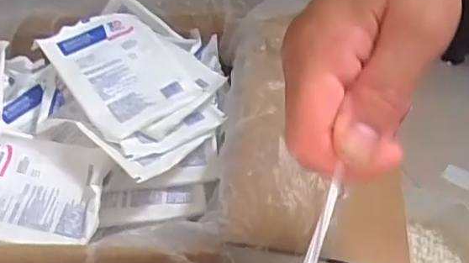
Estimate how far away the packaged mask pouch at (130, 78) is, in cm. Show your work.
Edge pixels: (72, 25), (163, 134)
Real span ≈ 17.4 cm
Apparent span = sqrt((163 - 72)^2 + (134 - 25)^2) = 142 px
Focal length ≈ 560 px
Distance = focal length * real span / apparent span = 560 * 17.4 / 142 = 68.6 cm
